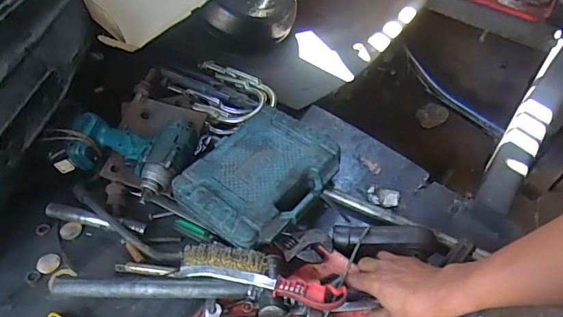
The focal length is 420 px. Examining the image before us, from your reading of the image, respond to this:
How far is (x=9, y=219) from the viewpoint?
0.663 m

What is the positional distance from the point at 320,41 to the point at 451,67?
95.2cm

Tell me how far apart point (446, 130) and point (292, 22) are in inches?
36.53

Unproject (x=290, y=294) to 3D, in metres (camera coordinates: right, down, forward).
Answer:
(0.011, 0.180, 0.559)

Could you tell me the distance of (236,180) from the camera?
66.5 cm

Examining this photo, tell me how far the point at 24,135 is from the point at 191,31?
0.410 metres

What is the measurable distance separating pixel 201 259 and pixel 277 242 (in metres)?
0.116

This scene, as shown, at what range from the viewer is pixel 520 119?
902mm

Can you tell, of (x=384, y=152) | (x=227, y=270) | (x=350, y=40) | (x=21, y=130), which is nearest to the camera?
(x=227, y=270)

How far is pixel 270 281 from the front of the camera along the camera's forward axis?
57.7cm

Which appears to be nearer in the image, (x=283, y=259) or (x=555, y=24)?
(x=283, y=259)

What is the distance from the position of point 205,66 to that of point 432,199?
1.727ft

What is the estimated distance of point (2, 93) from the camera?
0.606 metres

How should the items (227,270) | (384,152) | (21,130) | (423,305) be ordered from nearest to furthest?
1. (423,305)
2. (227,270)
3. (21,130)
4. (384,152)

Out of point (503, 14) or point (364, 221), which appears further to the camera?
point (503, 14)

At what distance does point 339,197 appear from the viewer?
71.8cm

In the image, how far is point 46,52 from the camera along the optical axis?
68.5 centimetres

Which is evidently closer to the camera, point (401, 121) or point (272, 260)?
point (272, 260)

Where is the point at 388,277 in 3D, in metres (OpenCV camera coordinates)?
(0.132, 0.146, 0.522)

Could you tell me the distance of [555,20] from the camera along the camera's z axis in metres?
1.167

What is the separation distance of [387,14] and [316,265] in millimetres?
882

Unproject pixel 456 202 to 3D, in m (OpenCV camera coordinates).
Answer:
(0.306, 0.077, 0.739)

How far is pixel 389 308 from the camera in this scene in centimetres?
51.5
